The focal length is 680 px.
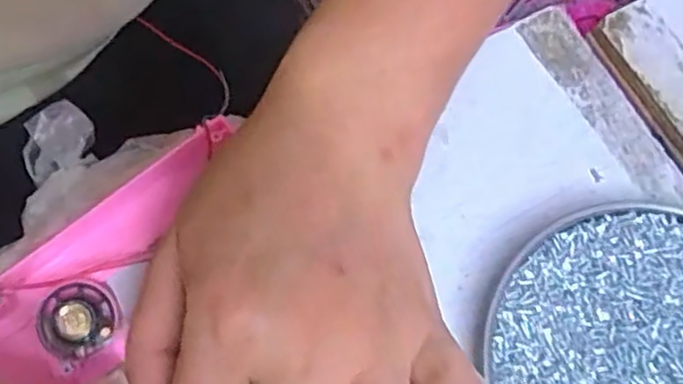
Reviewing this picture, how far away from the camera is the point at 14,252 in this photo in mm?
255

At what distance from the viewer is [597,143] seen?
33.4 centimetres

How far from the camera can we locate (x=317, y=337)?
179 millimetres

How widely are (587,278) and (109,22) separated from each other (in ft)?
0.73

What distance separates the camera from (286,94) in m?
0.21

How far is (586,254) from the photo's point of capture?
0.967ft

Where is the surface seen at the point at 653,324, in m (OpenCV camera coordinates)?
(0.127, 0.055, 0.288)

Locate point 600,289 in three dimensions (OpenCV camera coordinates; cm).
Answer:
(10.7, 4.2, 29.1)

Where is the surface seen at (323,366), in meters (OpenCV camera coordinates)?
(-0.005, 0.047, 0.179)

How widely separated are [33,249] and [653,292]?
0.25 meters

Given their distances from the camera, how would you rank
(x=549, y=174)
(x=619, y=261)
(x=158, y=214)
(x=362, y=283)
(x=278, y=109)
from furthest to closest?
(x=549, y=174), (x=619, y=261), (x=158, y=214), (x=278, y=109), (x=362, y=283)

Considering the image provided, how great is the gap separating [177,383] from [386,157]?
0.10 m

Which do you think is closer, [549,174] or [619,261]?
[619,261]

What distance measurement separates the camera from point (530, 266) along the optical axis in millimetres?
289

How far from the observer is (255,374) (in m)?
0.18

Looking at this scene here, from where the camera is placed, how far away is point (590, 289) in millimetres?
291

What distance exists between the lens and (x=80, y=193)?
0.26 m

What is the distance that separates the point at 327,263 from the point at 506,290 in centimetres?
12.2

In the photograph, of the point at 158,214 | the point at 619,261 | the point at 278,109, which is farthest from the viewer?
the point at 619,261

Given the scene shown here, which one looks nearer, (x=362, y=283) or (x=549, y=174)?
(x=362, y=283)

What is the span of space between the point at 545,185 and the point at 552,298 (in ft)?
0.19

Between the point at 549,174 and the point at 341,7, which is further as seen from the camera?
the point at 549,174
